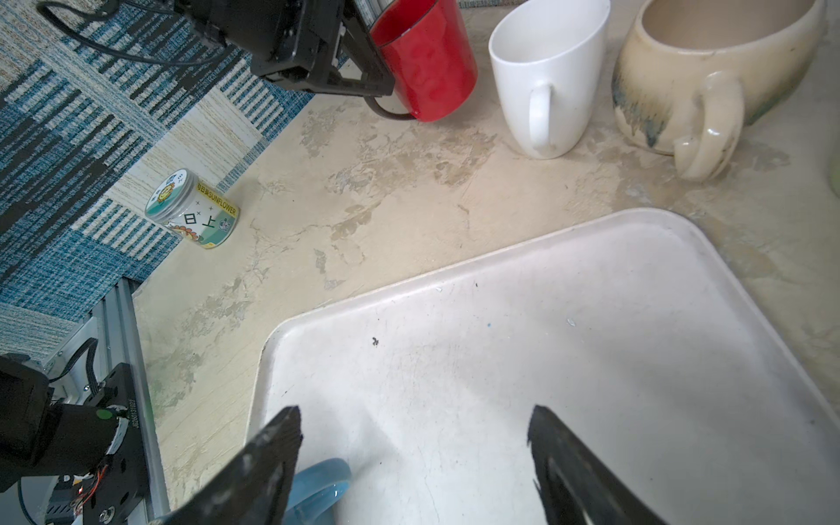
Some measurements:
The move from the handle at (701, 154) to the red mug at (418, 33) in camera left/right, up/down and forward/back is 16.3cm to the left, 11.7cm up and 7.3cm forward.
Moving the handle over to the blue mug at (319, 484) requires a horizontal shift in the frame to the left.
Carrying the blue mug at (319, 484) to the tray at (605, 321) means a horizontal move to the right in the frame.
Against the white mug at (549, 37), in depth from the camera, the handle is closer.
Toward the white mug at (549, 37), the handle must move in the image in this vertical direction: up.
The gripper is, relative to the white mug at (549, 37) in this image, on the left.
